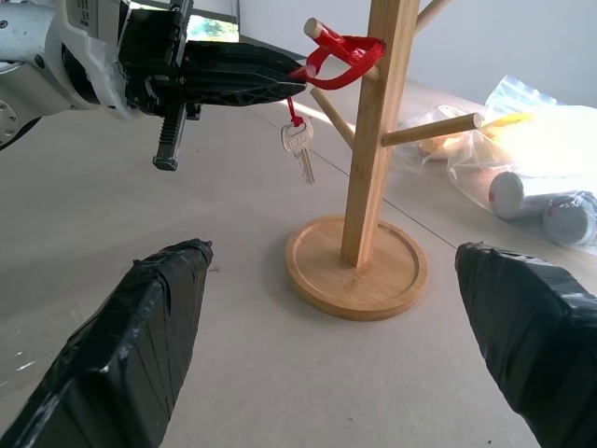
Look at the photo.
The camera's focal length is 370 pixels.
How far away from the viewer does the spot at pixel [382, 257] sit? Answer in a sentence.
The spot at pixel [382, 257] sits 31.9 cm from the camera.
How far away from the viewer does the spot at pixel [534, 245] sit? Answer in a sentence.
The spot at pixel [534, 245] sits 35.8 cm from the camera.
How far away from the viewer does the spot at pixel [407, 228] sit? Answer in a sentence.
The spot at pixel [407, 228] sits 37.6 cm from the camera.
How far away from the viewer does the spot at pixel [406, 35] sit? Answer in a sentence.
The spot at pixel [406, 35] sits 21.0 cm from the camera.
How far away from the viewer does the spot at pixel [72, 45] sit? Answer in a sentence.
The spot at pixel [72, 45] sits 19.3 cm from the camera.
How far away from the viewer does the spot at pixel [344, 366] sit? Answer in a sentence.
The spot at pixel [344, 366] sits 24.6 cm from the camera.
